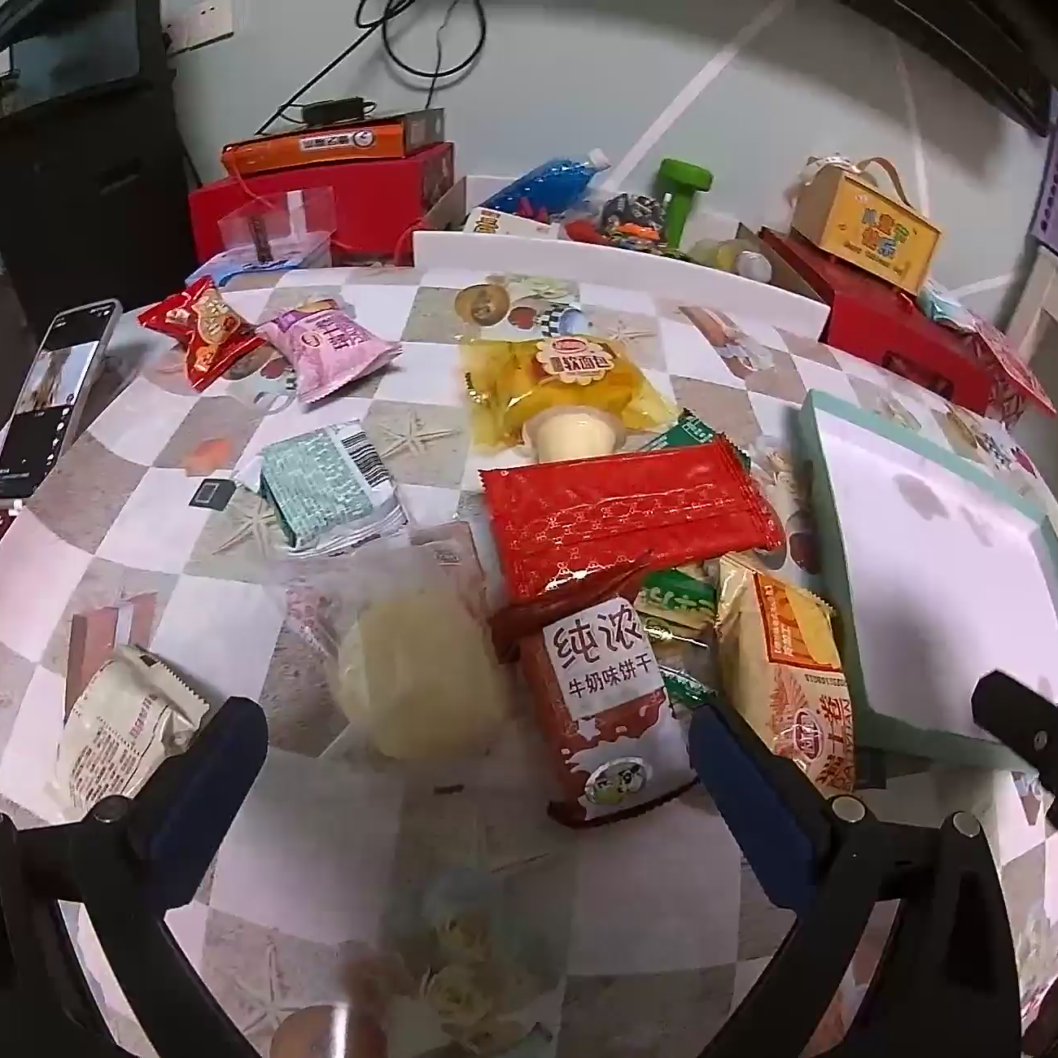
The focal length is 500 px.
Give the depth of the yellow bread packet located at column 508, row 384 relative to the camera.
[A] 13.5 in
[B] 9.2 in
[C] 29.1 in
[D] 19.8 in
B
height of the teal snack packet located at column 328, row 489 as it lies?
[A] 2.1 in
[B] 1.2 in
B
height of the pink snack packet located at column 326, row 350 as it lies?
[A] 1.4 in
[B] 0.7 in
A
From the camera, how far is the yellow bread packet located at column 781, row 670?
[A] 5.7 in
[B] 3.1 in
A
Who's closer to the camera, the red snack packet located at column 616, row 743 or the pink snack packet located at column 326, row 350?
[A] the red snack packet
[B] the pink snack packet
A
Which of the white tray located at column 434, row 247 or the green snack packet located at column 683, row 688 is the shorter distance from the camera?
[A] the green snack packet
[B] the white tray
A
